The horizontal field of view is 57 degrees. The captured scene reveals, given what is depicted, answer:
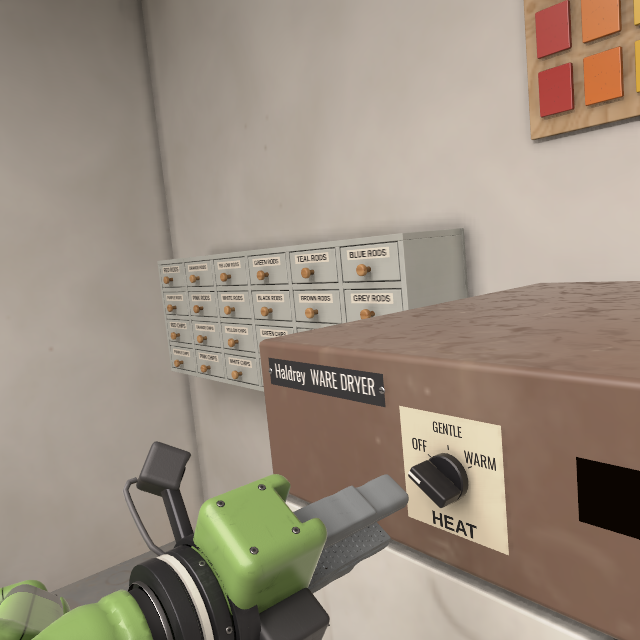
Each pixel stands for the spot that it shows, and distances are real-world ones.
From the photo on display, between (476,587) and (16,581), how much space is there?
1810 millimetres

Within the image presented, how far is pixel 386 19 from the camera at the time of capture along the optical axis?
116.8 cm

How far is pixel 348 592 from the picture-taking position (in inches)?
21.10

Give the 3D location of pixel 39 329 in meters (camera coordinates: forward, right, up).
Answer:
(1.794, -0.862, -0.029)

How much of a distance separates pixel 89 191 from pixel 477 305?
1.545 meters

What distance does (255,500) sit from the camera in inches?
11.48

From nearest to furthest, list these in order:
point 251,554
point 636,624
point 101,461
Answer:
point 251,554
point 636,624
point 101,461

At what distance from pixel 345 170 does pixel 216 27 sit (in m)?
0.673

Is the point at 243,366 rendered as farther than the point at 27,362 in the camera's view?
No

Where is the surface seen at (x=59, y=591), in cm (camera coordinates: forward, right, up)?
(169.2, -75.5, -78.7)

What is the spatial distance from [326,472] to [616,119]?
684 millimetres

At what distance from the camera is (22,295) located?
5.778 ft

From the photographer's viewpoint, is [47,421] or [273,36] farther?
[47,421]

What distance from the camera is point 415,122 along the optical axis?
1.150 m

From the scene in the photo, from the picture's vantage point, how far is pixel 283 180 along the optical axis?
150.7 centimetres

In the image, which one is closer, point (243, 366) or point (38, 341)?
point (243, 366)

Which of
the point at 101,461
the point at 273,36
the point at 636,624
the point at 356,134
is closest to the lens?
the point at 636,624

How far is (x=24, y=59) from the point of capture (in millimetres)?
1745

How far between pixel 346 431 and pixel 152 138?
1765 mm

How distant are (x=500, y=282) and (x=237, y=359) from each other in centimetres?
70.4

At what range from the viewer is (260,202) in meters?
1.601

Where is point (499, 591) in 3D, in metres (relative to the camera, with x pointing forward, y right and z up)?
(0.411, 0.126, -0.191)

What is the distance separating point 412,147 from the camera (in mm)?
1166
